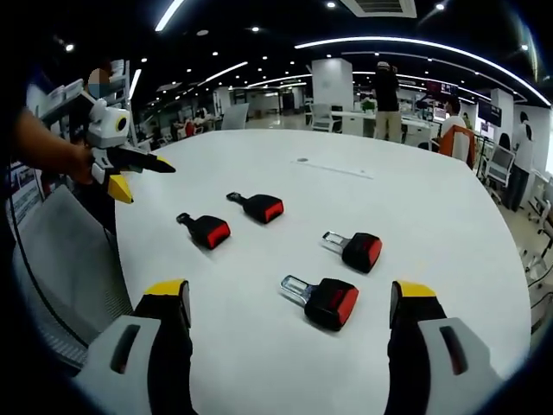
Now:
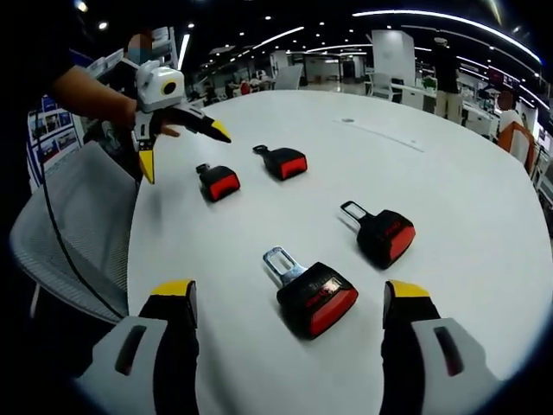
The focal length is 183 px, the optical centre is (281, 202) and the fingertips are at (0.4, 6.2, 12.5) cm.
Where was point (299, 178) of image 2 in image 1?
[279, 219]
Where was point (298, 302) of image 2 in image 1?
[323, 306]
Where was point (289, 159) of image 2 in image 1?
[270, 205]
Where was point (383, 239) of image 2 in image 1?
[362, 252]
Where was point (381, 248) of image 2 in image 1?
[363, 258]
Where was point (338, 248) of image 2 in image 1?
[330, 267]
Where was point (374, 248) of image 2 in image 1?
[357, 260]
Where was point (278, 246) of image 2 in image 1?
[289, 275]
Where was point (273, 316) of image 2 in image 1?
[303, 324]
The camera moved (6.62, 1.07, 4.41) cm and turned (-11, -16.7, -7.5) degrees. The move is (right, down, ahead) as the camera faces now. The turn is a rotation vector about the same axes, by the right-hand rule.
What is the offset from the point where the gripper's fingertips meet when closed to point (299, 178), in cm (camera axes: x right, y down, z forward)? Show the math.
Same point in image 1: (279, 219)
Lens distortion: small
With the camera's turn undone = (279, 219) rotated by (11, 16.7, 7.5) degrees = (334, 187)
Disparity in x = 334 - 299 = 35 px
Pixels from centre = 334 - 281 = 53 px
Depth = (focal length * move right - pixels from centre * move ahead) / disparity = (183 * 6.62 - 53 * 4.41) / 35 = (1211.46 - 233.73) / 35 = 977.73 / 35 = 27.9 cm
Right of the camera = (x - centre x) * depth / focal length = (299 - 281) * 27.9 / 183 = 2.7 cm
Down from the camera = (y - centre y) * depth / focal length = (178 - 202) * 27.9 / 183 = -3.7 cm
Offset = (right, down, depth) - fingertips = (2.7, -3.7, 27.9) - (0.4, 6.2, 12.5) = (2.3, -9.9, 15.4) cm
Is that point where the fingertips would close? no
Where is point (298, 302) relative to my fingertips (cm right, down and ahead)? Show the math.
Same point in image 1: (323, 306)
Lens distortion: large, but it has little effect on this depth
With the camera's turn undone = (323, 306) rotated by (11, 16.7, 7.5) degrees = (365, 279)
Disparity in x = 365 - 298 = 67 px
Pixels from centre = 365 - 281 = 84 px
Depth = (focal length * move right - pixels from centre * move ahead) / disparity = (183 * 6.62 - 84 * 4.41) / 67 = (1211.46 - 370.44) / 67 = 841.02 / 67 = 12.6 cm
Right of the camera ≈ 1.3 cm
Down from the camera ≈ 7.7 cm
Offset = (right, down, depth) - fingertips = (1.3, 7.7, 12.6) - (0.4, 6.2, 12.5) = (0.9, 1.5, 0.1) cm
Is that point where the fingertips would close? maybe
